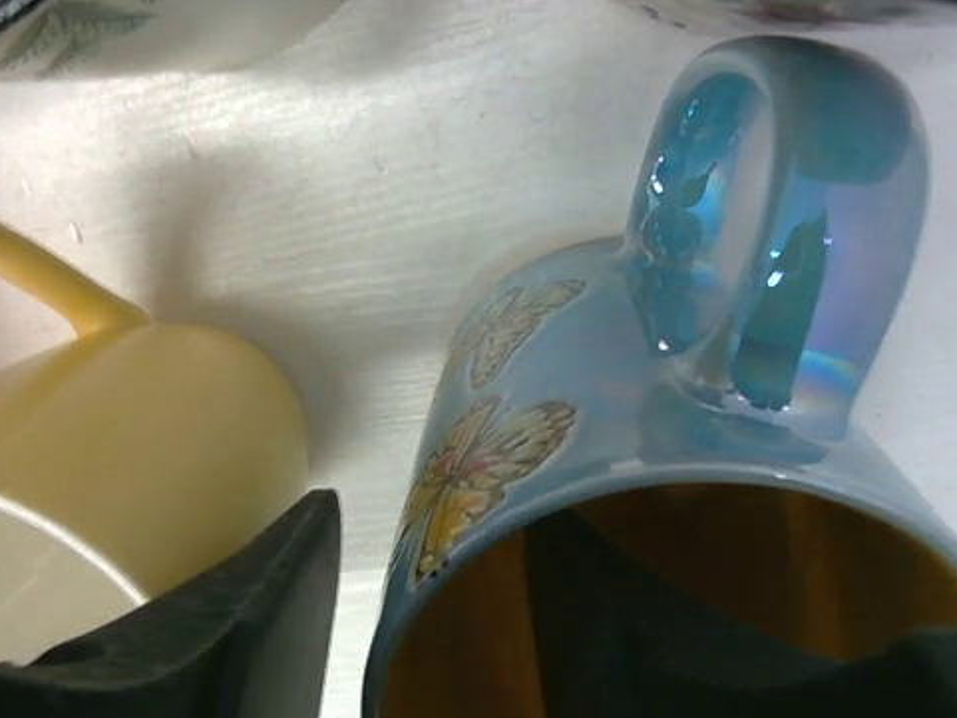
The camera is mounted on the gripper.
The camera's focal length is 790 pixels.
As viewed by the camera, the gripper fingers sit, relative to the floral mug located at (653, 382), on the left.
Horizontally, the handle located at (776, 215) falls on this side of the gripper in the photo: right
